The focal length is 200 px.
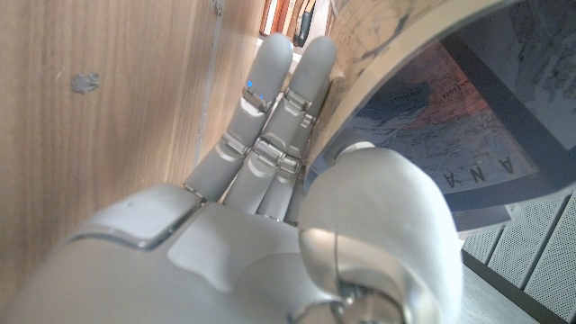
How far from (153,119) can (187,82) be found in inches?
3.27

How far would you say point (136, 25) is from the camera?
189 millimetres

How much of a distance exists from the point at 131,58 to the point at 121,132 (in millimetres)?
68

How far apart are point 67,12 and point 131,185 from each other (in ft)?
0.517

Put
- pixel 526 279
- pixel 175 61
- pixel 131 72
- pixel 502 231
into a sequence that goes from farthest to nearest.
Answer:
pixel 502 231 > pixel 526 279 > pixel 175 61 > pixel 131 72

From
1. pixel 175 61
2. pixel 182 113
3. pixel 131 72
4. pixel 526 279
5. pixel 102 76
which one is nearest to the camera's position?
pixel 102 76

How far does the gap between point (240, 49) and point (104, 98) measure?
0.365m

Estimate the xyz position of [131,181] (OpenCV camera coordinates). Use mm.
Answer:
(-187, 13, 234)

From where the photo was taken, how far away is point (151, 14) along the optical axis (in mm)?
203

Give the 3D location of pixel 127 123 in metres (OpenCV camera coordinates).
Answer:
(-0.170, -0.043, 0.207)

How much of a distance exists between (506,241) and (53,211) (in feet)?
5.931

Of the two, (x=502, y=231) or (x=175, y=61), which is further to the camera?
(x=502, y=231)

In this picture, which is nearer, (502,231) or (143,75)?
(143,75)

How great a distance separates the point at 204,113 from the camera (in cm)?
37.6

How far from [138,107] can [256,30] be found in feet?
1.499

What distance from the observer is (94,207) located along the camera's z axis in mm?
195

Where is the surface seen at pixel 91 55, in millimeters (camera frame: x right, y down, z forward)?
(-157, -83, 157)

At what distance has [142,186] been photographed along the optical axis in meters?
0.255

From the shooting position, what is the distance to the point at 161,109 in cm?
25.4

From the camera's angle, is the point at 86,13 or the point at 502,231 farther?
the point at 502,231

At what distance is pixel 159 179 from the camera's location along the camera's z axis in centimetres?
28.7

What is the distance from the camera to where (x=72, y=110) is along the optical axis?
154mm

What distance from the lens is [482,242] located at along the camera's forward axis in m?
1.296
